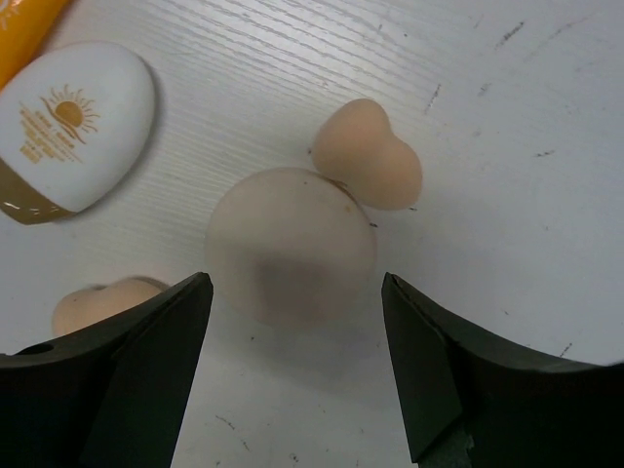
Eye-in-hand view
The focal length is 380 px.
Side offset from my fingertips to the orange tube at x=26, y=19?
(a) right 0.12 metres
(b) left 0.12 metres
(b)

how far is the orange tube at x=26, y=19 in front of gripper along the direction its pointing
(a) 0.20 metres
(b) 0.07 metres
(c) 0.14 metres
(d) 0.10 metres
(d)

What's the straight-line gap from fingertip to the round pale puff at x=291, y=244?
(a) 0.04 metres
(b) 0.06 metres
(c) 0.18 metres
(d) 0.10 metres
(b)

